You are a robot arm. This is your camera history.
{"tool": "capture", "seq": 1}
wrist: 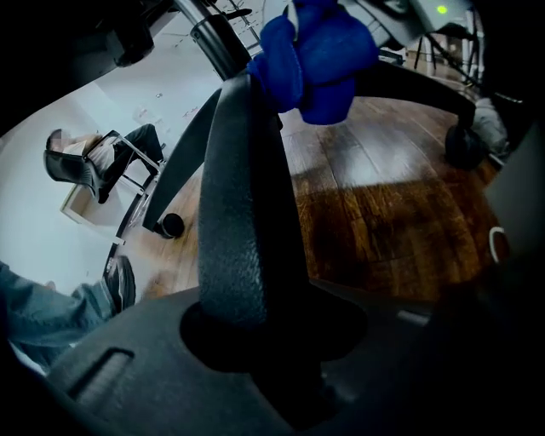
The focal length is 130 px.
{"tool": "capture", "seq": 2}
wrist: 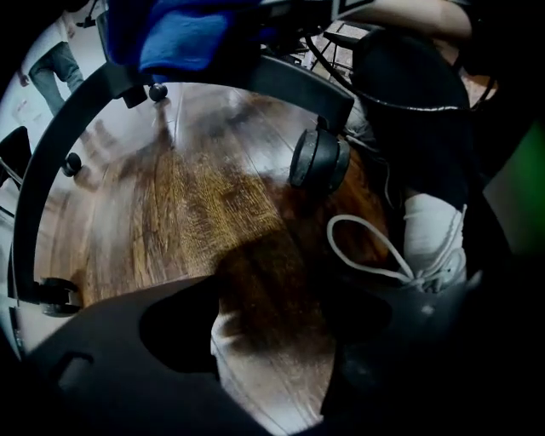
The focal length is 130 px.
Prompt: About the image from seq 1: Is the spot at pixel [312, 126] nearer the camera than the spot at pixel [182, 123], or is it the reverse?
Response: Closer: the spot at pixel [312, 126]

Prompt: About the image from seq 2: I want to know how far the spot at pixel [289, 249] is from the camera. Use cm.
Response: 11.5 cm.

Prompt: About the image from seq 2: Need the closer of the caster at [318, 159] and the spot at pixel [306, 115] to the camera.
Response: The caster at [318, 159] is the nearer one.

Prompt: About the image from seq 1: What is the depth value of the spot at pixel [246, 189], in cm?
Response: Roughly 6.6 cm.

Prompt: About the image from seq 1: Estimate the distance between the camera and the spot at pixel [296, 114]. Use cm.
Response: About 32.3 cm from the camera.

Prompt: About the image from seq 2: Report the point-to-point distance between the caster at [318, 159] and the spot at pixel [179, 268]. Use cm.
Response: I get 15.3 cm.

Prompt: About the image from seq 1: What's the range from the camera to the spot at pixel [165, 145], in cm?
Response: Maybe 222.6 cm.

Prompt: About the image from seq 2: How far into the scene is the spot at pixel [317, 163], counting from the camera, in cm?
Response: It's about 10.0 cm away.

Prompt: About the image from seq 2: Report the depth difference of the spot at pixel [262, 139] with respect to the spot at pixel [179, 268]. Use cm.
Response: Just about 8.1 cm.

